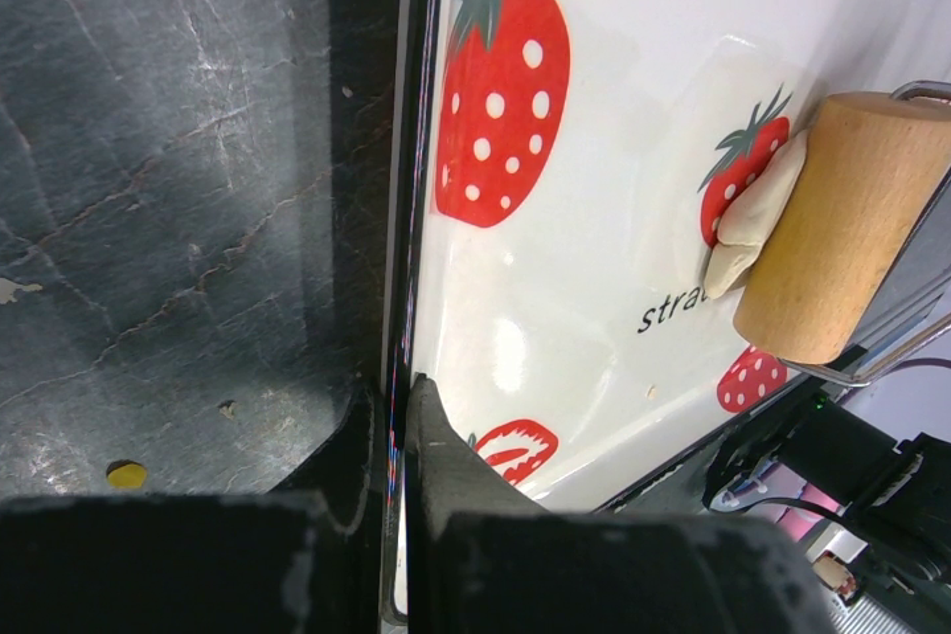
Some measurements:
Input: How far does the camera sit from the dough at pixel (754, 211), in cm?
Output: Roughly 20.6 cm from the viewpoint.
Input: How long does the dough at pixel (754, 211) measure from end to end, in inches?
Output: 2.6 in.
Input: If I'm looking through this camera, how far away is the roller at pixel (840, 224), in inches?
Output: Somewhere near 8.0 in.
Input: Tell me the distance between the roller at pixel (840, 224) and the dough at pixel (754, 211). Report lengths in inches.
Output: Close to 1.2 in.
